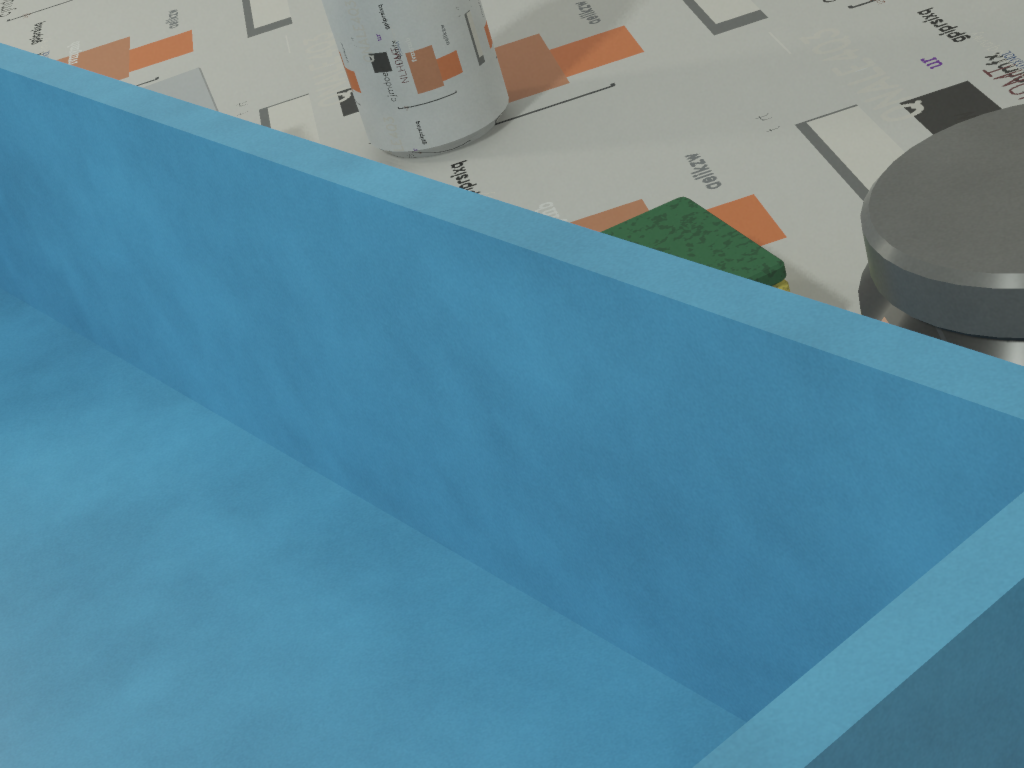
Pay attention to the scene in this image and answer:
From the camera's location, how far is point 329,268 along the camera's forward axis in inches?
18.05

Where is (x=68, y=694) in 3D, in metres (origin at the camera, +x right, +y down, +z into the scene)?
(-0.120, 0.084, 0.485)

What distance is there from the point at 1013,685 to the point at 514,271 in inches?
6.35

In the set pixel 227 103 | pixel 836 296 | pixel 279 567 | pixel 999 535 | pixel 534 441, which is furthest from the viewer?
pixel 227 103

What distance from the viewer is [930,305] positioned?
1.139 feet

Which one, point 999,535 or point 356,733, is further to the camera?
point 356,733

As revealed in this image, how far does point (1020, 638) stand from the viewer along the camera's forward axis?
0.823 ft

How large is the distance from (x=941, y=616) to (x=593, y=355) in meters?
0.141

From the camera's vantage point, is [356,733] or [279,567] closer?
[356,733]

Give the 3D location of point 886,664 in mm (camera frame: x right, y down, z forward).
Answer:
(50, 38, 240)

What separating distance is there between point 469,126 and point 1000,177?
0.388 meters

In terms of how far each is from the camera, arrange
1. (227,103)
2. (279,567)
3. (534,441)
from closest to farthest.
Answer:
(534,441), (279,567), (227,103)

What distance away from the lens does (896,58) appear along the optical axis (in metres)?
0.697

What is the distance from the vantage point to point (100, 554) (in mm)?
541

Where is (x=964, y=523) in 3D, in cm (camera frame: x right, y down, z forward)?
(7.7, 2.4, 30.3)

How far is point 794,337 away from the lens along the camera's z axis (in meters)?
0.315

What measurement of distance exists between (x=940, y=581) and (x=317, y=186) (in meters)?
0.229

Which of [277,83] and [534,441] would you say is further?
[277,83]

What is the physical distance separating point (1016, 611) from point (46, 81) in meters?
0.399

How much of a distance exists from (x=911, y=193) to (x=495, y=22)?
1.677 ft

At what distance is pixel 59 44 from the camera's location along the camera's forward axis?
1.019 meters

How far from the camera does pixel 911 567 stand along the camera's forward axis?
0.323 meters

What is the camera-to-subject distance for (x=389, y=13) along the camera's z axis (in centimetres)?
70.1
